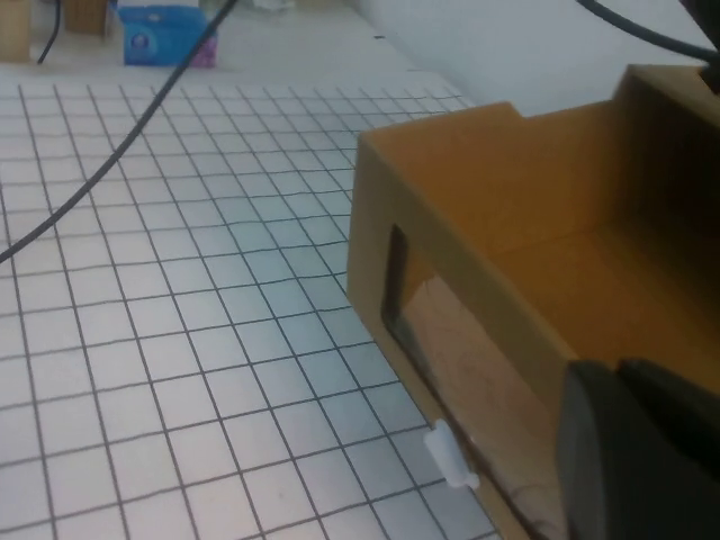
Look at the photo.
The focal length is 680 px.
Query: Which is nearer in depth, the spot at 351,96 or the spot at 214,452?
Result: The nearer one is the spot at 214,452.
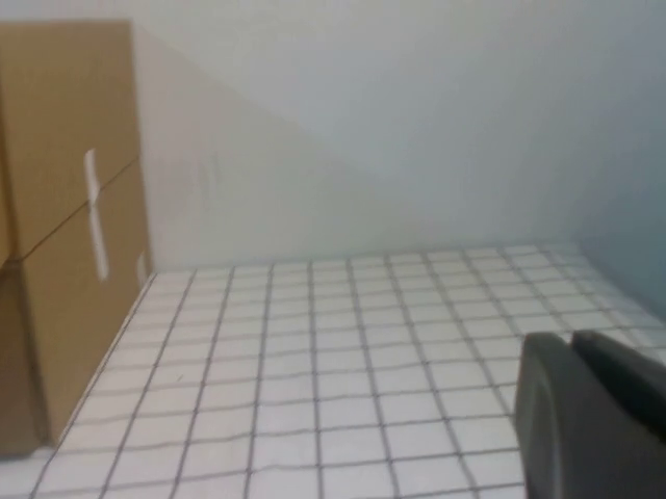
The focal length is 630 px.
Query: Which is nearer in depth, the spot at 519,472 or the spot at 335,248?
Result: The nearer one is the spot at 519,472.
